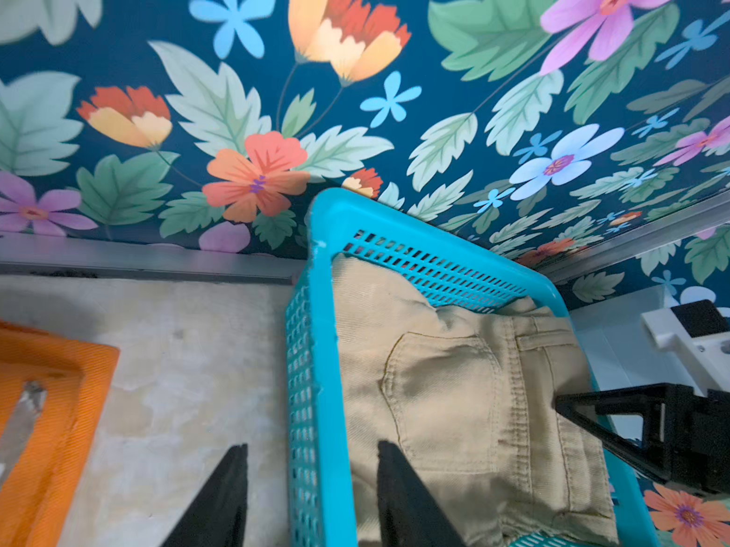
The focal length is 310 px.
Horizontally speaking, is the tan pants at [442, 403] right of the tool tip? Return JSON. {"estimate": true}
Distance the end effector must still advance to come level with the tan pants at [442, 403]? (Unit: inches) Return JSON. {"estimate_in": 5.4}
